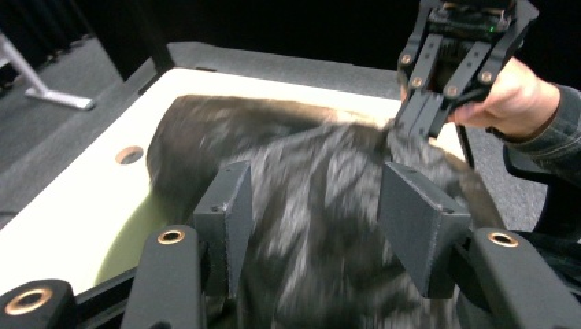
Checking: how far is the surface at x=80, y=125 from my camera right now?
1.5 m
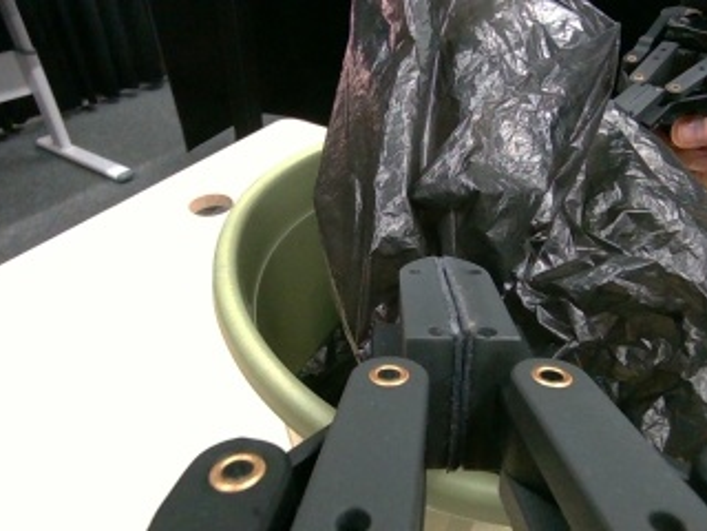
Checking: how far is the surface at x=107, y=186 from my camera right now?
1.8 m
